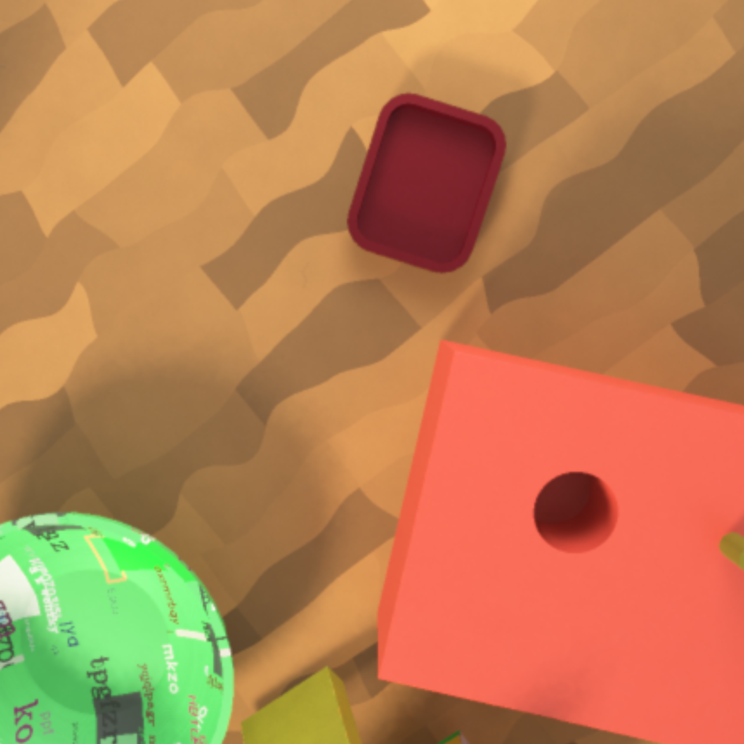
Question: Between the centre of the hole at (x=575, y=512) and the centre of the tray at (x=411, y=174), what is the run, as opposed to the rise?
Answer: about 0.15 meters

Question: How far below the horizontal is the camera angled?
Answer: about 85 degrees

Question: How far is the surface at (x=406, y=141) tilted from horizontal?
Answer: about 0 degrees

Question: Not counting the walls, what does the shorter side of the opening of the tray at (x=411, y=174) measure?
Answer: about 0.05 meters

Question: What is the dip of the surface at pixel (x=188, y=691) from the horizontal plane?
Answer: about 40 degrees

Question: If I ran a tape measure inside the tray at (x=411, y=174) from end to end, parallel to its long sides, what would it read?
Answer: about 0.06 meters

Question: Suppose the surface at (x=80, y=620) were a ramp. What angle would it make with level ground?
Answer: about 0 degrees

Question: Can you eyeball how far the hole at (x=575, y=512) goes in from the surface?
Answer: about 0.05 meters

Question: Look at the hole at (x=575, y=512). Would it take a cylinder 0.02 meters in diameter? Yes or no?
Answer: yes

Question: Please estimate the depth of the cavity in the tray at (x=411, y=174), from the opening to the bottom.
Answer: about 0.01 meters

